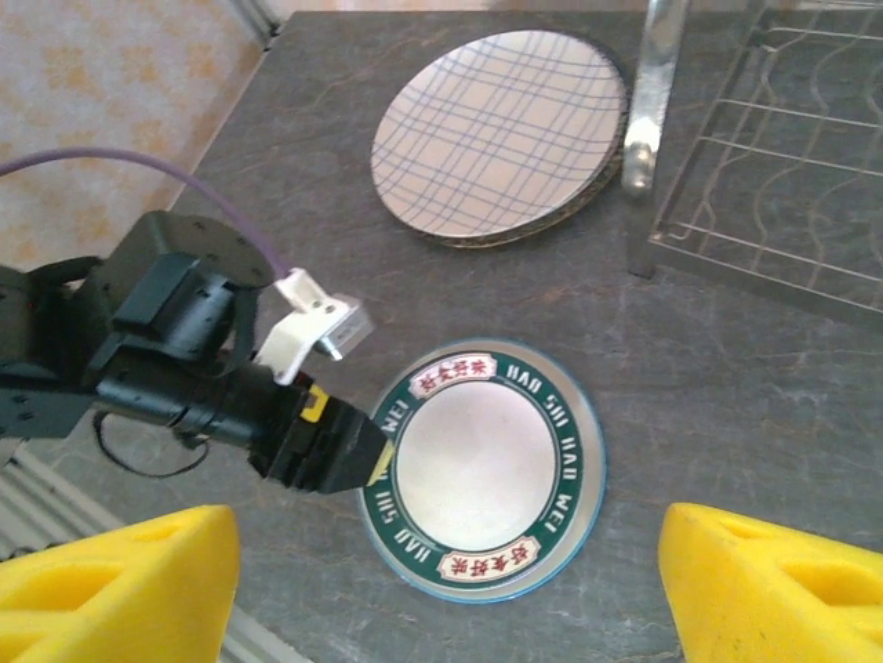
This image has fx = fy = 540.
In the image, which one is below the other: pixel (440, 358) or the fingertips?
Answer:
The fingertips.
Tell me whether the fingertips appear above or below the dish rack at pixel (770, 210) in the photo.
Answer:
Below.
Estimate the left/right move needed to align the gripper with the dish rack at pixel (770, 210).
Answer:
Right 24.2cm.
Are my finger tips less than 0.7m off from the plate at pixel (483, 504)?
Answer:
Yes.
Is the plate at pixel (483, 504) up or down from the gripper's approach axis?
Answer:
Down.
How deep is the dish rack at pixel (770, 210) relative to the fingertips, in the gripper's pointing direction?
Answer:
Approx. 33.1cm.
